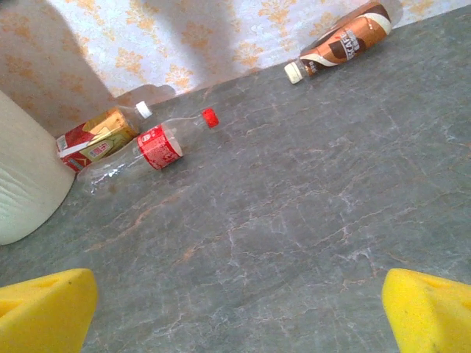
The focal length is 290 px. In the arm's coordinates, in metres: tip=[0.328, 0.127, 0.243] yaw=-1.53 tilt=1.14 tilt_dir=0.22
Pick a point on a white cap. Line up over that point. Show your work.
White cap: pixel (291, 69)
Going straight down, the gripper lands at: (331, 352)
Offset right in the picture ≈ 0.018 m (measured in the arm's xy plane; from this camera angle, the point appears left of the landing spot)
Offset up in the picture ≈ 0.388 m
Picture right, in the arm's axes = (cos(yaw), sin(yaw)) = (cos(-1.53), sin(-1.53)) = (0.041, -0.999)
Picture up, in the arm's axes = (-sin(yaw), cos(yaw)) = (0.999, 0.041)
Move = offset right × picture right + offset up × picture up = 0.018 × (0.041, -0.999) + 0.388 × (0.999, 0.041) = (0.388, -0.002) m
Target = tip + move = (0.328, 0.127) + (0.388, -0.002) = (0.716, 0.125) m
Distance to move = √(0.388² + (-0.002)²) = 0.388 m
Already lined up (within 0.02 m)? 0.388 ≥ 0.02, so no
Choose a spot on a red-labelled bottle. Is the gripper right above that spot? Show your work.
Red-labelled bottle: pixel (175, 137)
Going straight down, the gripper lands at: (331, 352)
Offset right in the picture ≈ -0.190 m
Offset up in the picture ≈ 0.312 m
Picture right, in the arm's axes = (cos(yaw), sin(yaw)) = (cos(-1.53), sin(-1.53)) = (0.041, -0.999)
Picture up, in the arm's axes = (-sin(yaw), cos(yaw)) = (0.999, 0.041)
Move = offset right × picture right + offset up × picture up = -0.190 × (0.041, -0.999) + 0.312 × (0.999, 0.041) = (0.304, 0.203) m
Target = tip + move = (0.328, 0.127) + (0.304, 0.203) = (0.632, 0.330) m
Distance to move = √(0.304² + 0.203²) = 0.366 m
Lined up (within 0.02 m)? 0.366 ≥ 0.02, so no
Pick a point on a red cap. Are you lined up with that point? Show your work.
Red cap: pixel (211, 119)
Going straight down, the gripper lands at: (331, 352)
Offset right in the picture ≈ -0.117 m
Offset up in the picture ≈ 0.314 m
Picture right, in the arm's axes = (cos(yaw), sin(yaw)) = (cos(-1.53), sin(-1.53)) = (0.041, -0.999)
Picture up, in the arm's axes = (-sin(yaw), cos(yaw)) = (0.999, 0.041)
Move = offset right × picture right + offset up × picture up = -0.117 × (0.041, -0.999) + 0.314 × (0.999, 0.041) = (0.309, 0.130) m
Target = tip + move = (0.328, 0.127) + (0.309, 0.130) = (0.637, 0.257) m
Distance to move = √(0.309² + 0.130²) = 0.335 m
Lined up (within 0.02 m)? 0.335 ≥ 0.02, so no
